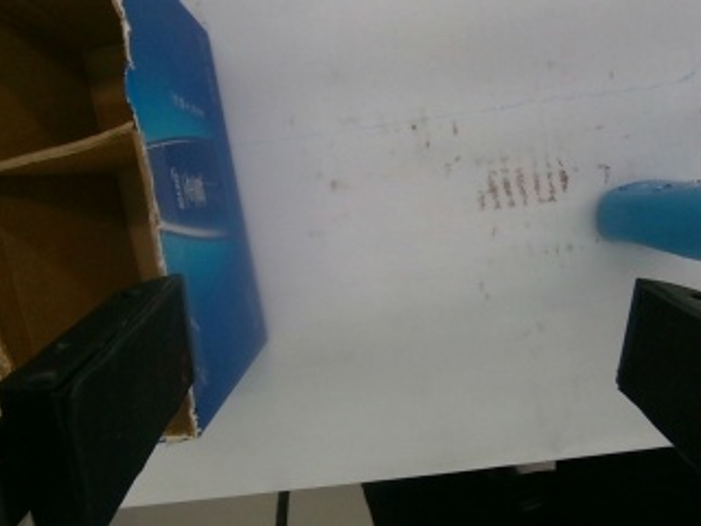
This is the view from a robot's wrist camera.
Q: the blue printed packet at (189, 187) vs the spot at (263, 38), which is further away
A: the spot at (263, 38)
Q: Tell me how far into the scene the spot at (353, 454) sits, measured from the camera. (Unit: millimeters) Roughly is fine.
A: 413 millimetres
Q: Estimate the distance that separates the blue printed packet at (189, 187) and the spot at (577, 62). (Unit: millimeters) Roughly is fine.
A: 300 millimetres
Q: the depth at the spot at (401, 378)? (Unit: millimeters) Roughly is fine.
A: 401 millimetres
